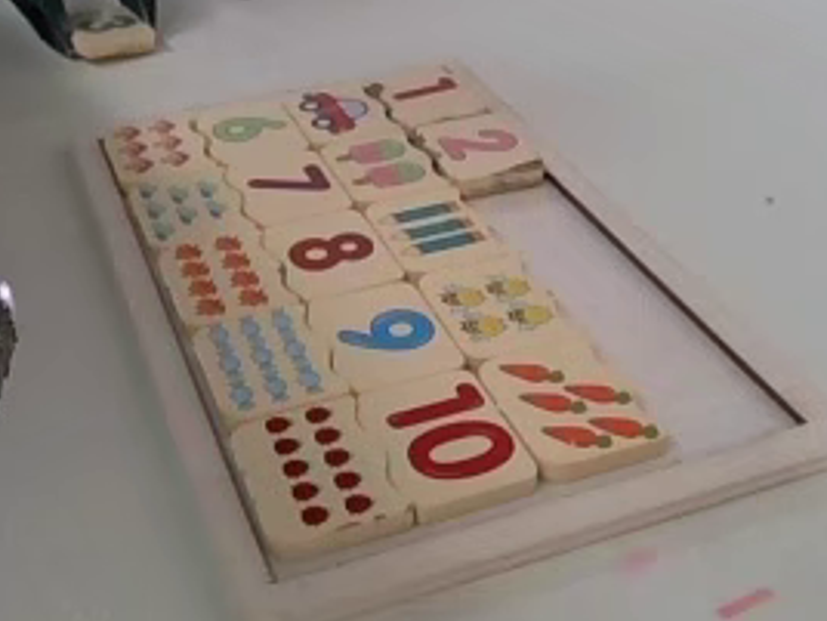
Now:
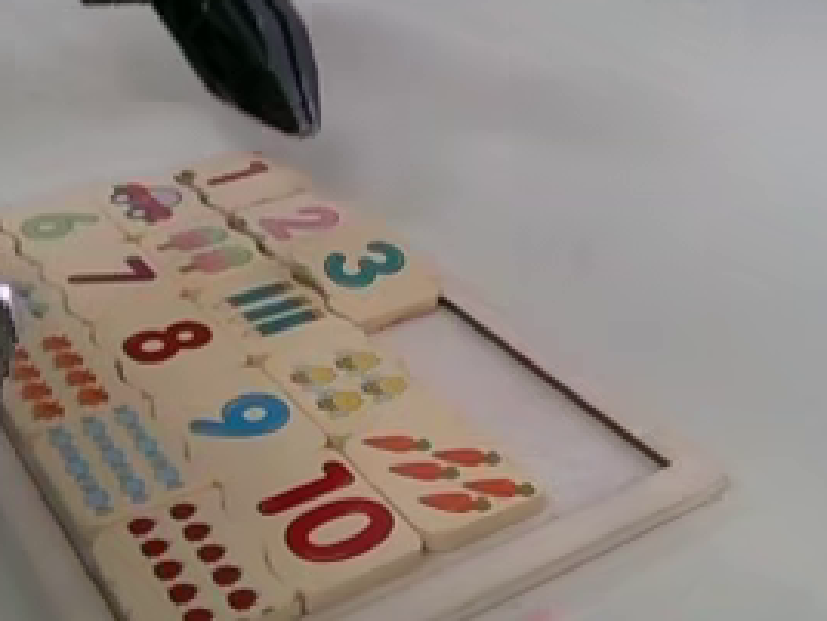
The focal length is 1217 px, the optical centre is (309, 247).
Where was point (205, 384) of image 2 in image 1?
[359, 296]
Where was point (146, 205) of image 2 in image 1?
[332, 115]
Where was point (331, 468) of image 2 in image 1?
[464, 389]
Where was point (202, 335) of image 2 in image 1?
[364, 247]
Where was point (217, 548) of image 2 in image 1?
[343, 453]
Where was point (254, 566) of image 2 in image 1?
[374, 475]
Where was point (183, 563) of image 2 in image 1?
[310, 464]
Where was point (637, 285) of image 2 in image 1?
[813, 235]
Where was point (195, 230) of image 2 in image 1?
[375, 143]
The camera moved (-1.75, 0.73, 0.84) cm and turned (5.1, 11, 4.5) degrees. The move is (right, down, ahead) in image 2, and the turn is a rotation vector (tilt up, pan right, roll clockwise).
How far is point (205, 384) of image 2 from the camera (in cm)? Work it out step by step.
Same point in image 1: (359, 296)
Lens distortion: small
Without the rotation = (359, 296) rotated by (-5.1, -11, -4.5) degrees = (132, 412)
Shift in x = 132 − 205 = -73 px
Pixels from centre = 132 − 309 = -177 px
Depth = (focal length × move right − pixels from centre × move ahead) ÷ shift = (1217 × (-1.75) − (-177) × 0.84) ÷ (-73) = (-2129.75 − (-148.68)) ÷ (-73) = -1981.07 ÷ (-73) = 27.1 cm
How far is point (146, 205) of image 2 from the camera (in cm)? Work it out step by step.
Same point in image 1: (332, 115)
Lens distortion: small
Without the rotation = (332, 115) rotated by (-5.1, -11, -4.5) degrees = (91, 231)
Shift in x = 91 − 146 = -55 px
Pixels from centre = 91 − 309 = -218 px
Depth = (focal length × move right − pixels from centre × move ahead) ÷ shift = (1217 × (-1.75) − (-218) × 0.84) ÷ (-55) = (-2129.75 − (-183.12)) ÷ (-55) = -1946.63 ÷ (-55) = 35.4 cm
